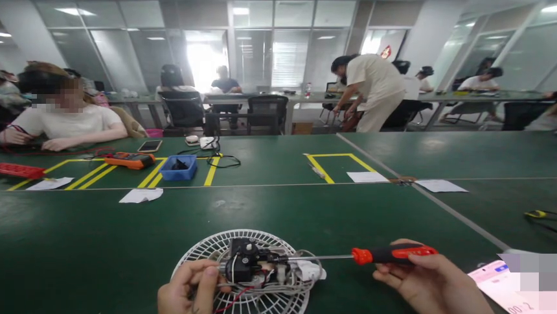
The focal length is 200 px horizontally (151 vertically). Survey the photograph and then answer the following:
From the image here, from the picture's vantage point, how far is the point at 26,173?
1.785 ft

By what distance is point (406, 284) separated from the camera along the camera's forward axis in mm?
268

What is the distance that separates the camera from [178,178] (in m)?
0.602

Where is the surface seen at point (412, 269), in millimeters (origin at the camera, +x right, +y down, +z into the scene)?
(182, 204, 278)

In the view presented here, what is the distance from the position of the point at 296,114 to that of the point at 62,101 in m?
5.188

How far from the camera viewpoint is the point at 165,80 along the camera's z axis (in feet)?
7.254

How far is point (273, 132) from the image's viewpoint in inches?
48.61

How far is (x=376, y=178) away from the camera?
0.690 metres

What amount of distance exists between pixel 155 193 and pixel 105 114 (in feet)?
3.234

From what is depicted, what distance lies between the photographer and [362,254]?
255 mm

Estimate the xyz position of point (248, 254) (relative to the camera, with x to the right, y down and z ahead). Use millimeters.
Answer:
(-37, 161, 234)

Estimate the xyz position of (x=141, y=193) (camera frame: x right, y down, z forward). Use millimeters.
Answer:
(-382, 135, 514)

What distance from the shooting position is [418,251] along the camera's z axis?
10.25 inches

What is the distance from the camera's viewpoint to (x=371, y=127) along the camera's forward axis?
2265 mm

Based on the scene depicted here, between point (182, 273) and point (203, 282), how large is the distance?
30 millimetres
